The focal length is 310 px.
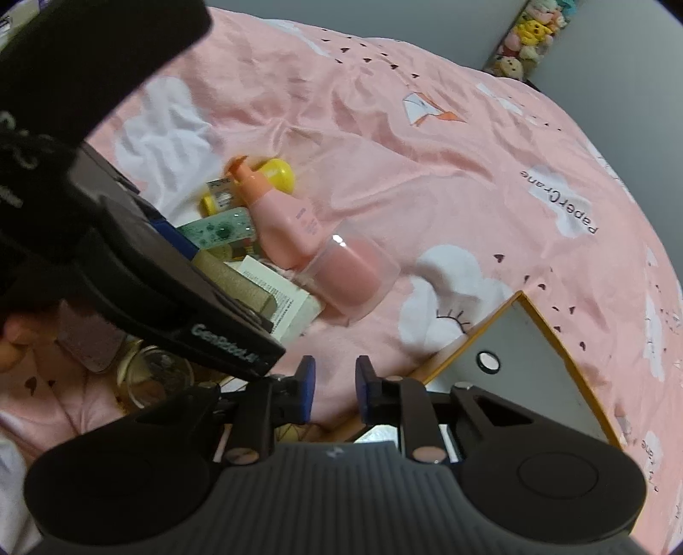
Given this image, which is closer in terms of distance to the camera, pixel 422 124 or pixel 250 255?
pixel 250 255

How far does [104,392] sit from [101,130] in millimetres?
209

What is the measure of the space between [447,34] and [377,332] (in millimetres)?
1840

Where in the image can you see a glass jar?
(154, 379)

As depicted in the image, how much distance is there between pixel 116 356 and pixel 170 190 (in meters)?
0.15

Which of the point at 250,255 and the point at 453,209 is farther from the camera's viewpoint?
the point at 453,209

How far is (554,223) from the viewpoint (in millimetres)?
424

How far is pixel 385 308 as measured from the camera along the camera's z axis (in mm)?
267

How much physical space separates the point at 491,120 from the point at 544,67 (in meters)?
1.66

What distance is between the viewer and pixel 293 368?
22.9 cm

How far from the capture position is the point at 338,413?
226 millimetres

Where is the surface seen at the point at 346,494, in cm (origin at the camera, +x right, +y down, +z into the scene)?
(0.2, 3.3, 4.4)

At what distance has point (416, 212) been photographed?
296 mm

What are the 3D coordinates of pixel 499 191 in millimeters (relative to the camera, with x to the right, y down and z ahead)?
(224, -132, 384)

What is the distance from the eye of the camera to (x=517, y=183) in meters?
0.44

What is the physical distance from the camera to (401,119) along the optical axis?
1.191 feet

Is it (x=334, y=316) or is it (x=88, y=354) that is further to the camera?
(x=334, y=316)

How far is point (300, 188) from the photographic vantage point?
290 mm
